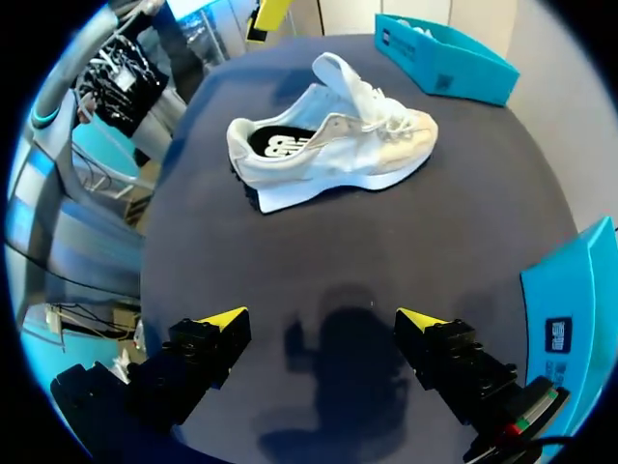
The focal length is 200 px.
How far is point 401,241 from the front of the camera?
0.238 metres

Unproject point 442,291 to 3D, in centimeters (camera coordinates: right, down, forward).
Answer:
(14.7, 6.5, 21.1)

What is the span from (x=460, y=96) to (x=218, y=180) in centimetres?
56.5

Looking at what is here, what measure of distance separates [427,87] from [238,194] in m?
0.452

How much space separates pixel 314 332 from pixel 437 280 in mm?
160

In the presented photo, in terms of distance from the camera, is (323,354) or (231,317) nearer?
(231,317)

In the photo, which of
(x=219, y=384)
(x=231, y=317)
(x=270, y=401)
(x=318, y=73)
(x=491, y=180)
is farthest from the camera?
(x=491, y=180)

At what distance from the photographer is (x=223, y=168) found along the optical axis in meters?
0.314

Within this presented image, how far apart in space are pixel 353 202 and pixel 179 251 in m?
0.285

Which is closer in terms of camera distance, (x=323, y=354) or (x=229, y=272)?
(x=323, y=354)

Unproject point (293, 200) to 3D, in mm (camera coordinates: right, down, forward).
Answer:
(-39, -49, 262)

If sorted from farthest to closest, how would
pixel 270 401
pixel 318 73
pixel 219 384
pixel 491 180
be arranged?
1. pixel 491 180
2. pixel 270 401
3. pixel 318 73
4. pixel 219 384

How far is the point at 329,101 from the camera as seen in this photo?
21.0 centimetres

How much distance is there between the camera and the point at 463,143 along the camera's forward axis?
10.85 inches

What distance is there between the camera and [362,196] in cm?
26.3

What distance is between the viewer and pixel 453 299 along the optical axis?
206mm

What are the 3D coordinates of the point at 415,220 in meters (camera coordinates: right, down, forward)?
(0.120, -0.022, 0.244)

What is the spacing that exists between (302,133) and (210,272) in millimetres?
226

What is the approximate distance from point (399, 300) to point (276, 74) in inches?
23.53

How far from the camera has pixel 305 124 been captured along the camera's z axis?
0.761 feet

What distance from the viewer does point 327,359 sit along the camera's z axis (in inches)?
8.06

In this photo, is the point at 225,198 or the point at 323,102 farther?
the point at 225,198

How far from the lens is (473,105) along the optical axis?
310mm
